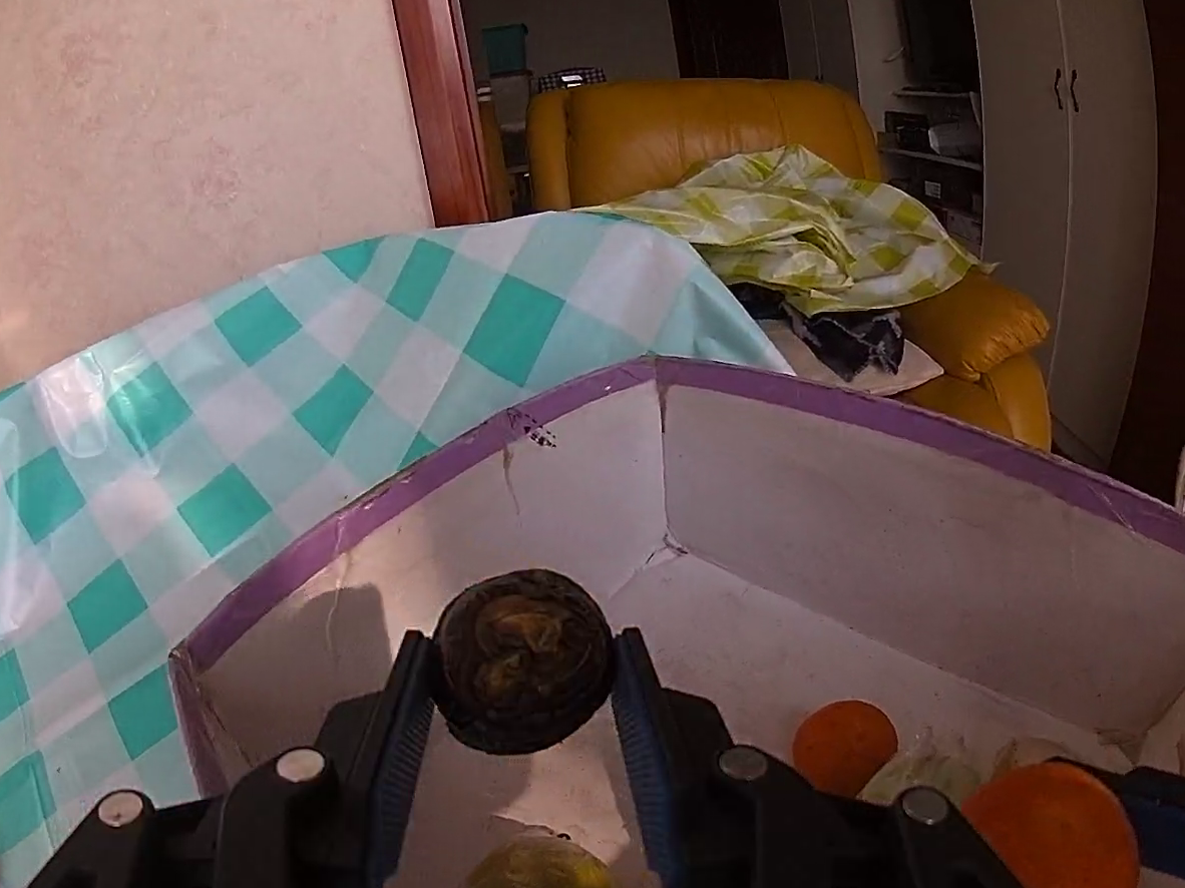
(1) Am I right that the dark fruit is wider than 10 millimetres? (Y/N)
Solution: Y.
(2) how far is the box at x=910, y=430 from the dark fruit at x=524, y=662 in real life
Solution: 191 millimetres.
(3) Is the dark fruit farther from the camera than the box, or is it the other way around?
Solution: The box.
